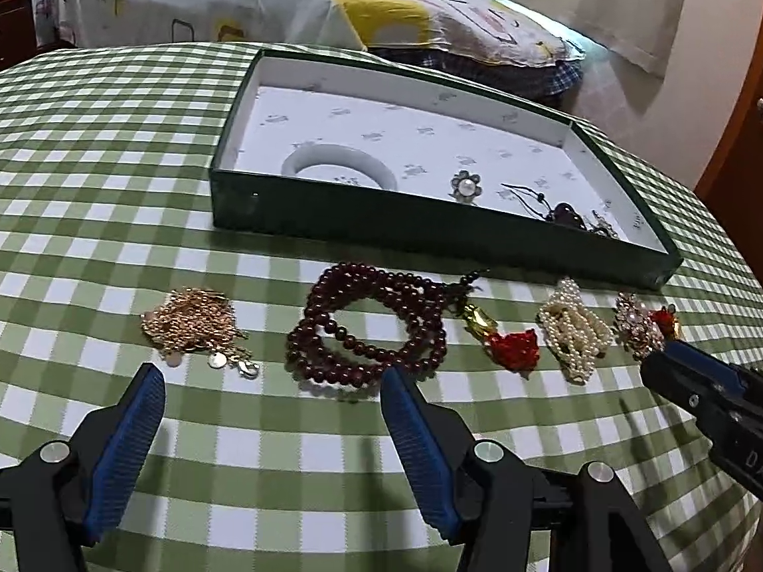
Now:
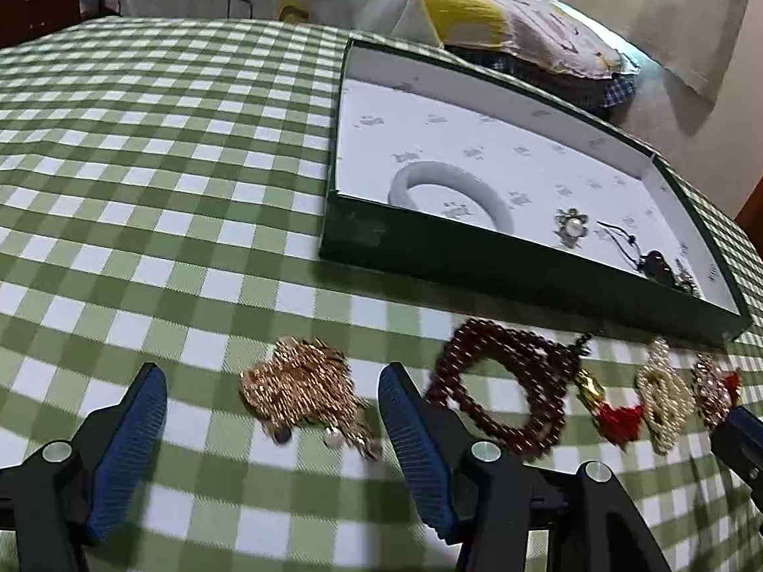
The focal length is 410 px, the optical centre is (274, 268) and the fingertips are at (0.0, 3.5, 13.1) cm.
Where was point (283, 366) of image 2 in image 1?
[176, 306]
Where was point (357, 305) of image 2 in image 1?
[244, 261]
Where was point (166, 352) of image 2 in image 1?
[88, 304]
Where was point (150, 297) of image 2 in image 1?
[78, 266]
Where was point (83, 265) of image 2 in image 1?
[29, 249]
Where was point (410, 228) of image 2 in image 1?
[286, 193]
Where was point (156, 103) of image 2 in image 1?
[92, 122]
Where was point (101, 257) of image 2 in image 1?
[43, 242]
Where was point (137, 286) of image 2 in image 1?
[69, 259]
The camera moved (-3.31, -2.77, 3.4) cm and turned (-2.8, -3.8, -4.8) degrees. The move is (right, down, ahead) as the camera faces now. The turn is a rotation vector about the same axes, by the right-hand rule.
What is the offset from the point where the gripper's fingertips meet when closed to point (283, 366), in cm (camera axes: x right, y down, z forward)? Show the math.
In image 1: (176, 306)
Lens distortion: small
Corrected for the turn = (176, 306) rotated by (2.8, 3.8, 4.8) degrees = (203, 278)
Parallax in y = 278 − 366 = -88 px
Pixels from centre = 278 − 268 = 10 px
Depth = (focal length × move down − pixels from centre × move ahead) / parallax = (410 × (-2.77) − 10 × 3.4) / (-88) = (-1135.7 − 34) / (-88) = -1169.7 / (-88) = 13.3 cm
Right of the camera = (x − centre x) × depth / focal length = (283 − 274) × 13.3 / 410 = 0.3 cm
Down from the camera = (y − centre y) × depth / focal length = (366 − 268) × 13.3 / 410 = 3.2 cm
Offset = (right, down, depth) − fingertips = (0.3, 3.2, 13.3) − (0.0, 3.5, 13.1) = (0.3, -0.3, 0.2) cm
If I closed now, would that point be between the fingertips? yes
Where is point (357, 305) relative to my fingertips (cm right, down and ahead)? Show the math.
In image 1: (244, 261)
Lens distortion: small
Corrected for the turn = (244, 261) rotated by (2.8, 3.8, 4.8) degrees = (273, 240)
Parallax in x = 273 − 357 = -84 px
Pixels from centre = 273 − 274 = -1 px
Depth = (focal length × move right − pixels from centre × move ahead) / parallax = (410 × (-3.31) − (-1) × 3.4) / (-84) = (-1357.1 − (-3.4)) / (-84) = -1353.7 / (-84) = 16.1 cm
Right of the camera = (x − centre x) × depth / focal length = (357 − 274) × 16.1 / 410 = 3.3 cm
Down from the camera = (y − centre y) × depth / focal length = (305 − 268) × 16.1 / 410 = 1.5 cm
Offset = (right, down, depth) − fingertips = (3.3, 1.5, 16.1) − (0.0, 3.5, 13.1) = (3.3, -2.0, 3.0) cm
If I closed now, would that point be between the fingertips? no
